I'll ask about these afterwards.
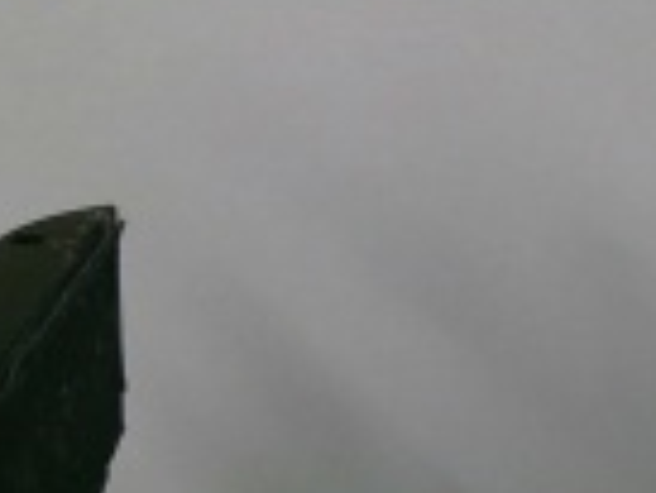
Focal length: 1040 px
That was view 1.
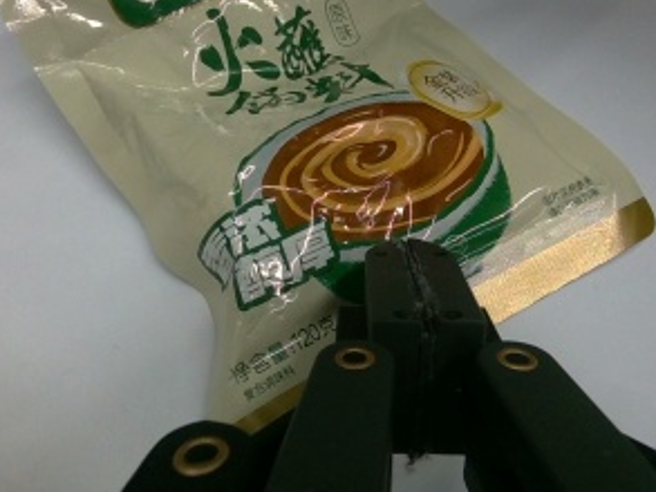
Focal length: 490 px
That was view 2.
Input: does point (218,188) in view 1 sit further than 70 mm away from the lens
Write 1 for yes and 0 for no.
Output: 1
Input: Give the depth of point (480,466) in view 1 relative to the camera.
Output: Roughly 146 mm
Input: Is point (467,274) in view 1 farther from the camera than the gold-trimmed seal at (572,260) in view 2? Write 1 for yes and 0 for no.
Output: 1
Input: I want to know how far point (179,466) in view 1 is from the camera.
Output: Roughly 151 mm
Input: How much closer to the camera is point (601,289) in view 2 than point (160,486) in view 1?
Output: 30 mm
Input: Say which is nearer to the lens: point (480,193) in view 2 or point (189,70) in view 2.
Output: Point (480,193) in view 2
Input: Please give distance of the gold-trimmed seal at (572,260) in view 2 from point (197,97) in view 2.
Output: Roughly 116 mm
